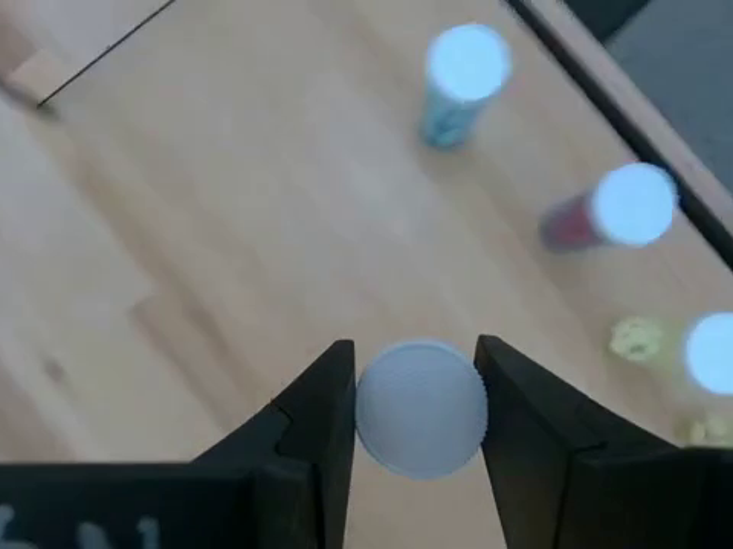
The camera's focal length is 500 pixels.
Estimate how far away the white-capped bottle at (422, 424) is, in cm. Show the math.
Actual size ~ 2.6 cm
Edge pixels: (422, 342), (422, 479)
Size in the image = 479 - 342 = 137 px
Depth = focal length * actual size / size in the image = 500 * 2.6 / 137 = 9.5 cm
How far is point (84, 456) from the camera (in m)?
0.267
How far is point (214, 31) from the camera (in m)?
0.230
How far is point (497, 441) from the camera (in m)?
0.088
